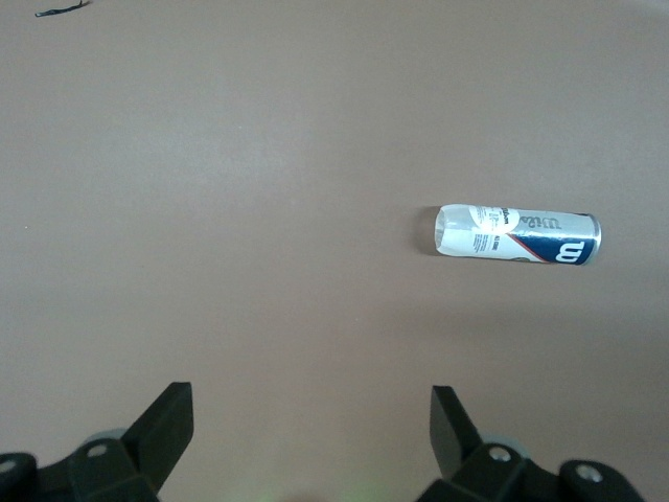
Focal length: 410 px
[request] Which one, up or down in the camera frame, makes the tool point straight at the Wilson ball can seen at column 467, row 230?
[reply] up
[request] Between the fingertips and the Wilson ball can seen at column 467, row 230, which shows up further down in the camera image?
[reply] the fingertips
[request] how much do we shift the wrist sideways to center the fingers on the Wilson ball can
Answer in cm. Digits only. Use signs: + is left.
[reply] -18.8
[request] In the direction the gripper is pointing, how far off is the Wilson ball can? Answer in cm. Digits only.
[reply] 40.0
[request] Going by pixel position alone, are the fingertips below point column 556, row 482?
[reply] no
